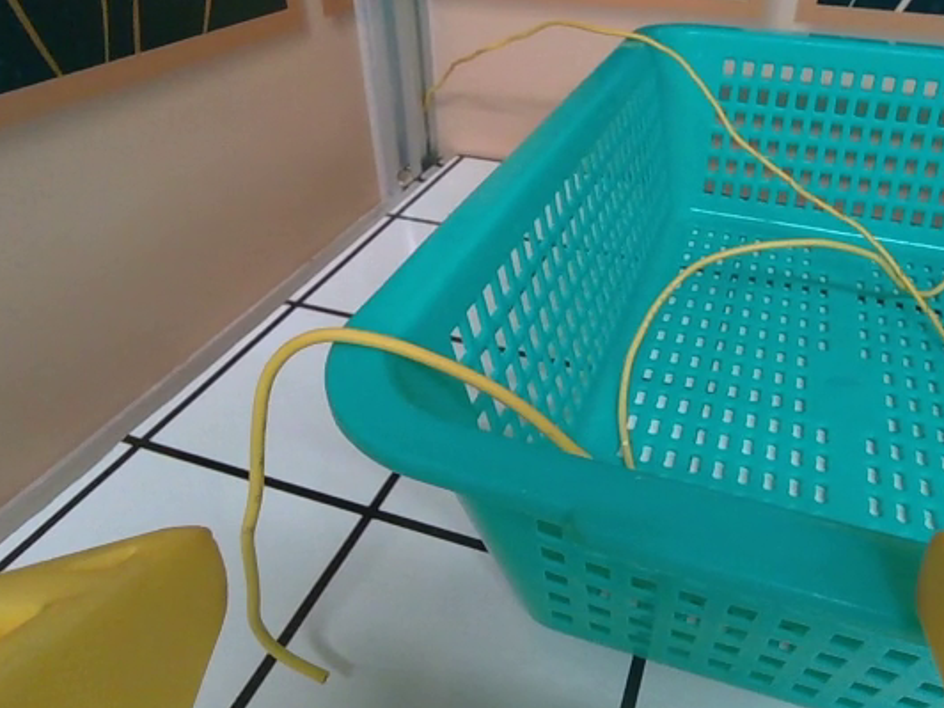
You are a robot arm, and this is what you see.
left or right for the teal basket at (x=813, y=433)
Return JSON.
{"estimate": "right"}
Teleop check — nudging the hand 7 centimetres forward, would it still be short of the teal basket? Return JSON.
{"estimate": true}
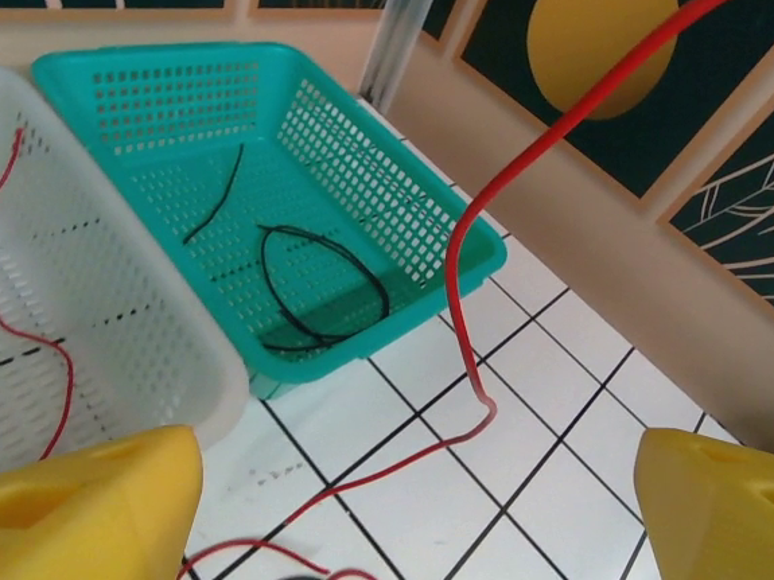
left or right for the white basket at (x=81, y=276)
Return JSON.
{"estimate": "left"}
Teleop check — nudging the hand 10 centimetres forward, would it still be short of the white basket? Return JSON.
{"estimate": true}
